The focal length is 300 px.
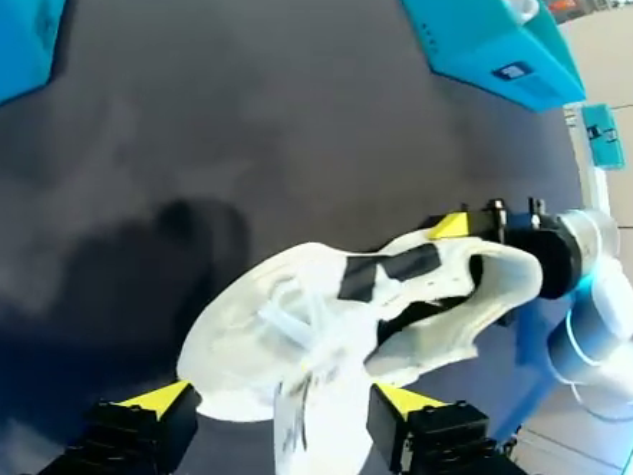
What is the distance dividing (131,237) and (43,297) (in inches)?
3.44

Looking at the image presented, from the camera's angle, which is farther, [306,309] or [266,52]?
[266,52]

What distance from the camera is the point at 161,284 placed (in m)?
0.195

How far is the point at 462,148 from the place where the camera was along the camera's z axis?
1.114 ft

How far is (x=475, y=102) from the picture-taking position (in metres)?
0.365

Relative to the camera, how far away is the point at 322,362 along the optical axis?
0.170 meters

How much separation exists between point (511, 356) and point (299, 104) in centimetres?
47.7

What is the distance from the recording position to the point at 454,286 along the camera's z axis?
18.6 centimetres

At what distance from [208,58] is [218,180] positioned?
111 millimetres

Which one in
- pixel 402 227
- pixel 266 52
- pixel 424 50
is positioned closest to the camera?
pixel 266 52

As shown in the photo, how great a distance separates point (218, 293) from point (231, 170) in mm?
94

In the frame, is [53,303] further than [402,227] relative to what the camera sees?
No

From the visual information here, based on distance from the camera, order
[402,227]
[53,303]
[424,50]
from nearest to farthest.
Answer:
[53,303] < [402,227] < [424,50]

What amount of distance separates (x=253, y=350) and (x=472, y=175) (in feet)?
1.090

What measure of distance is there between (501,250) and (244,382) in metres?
0.225

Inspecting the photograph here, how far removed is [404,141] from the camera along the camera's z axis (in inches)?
11.61

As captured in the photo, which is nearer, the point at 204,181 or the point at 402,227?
the point at 204,181

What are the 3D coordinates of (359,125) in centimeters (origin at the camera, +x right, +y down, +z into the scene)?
(4.2, -10.6, 27.2)

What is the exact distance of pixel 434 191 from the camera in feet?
1.021

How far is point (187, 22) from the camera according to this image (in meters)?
0.203

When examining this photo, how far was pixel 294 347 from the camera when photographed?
169 millimetres

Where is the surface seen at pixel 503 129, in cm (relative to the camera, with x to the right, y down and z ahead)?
(29.9, -17.7, 39.6)

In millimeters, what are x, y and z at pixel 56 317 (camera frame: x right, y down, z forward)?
(-190, 54, 157)
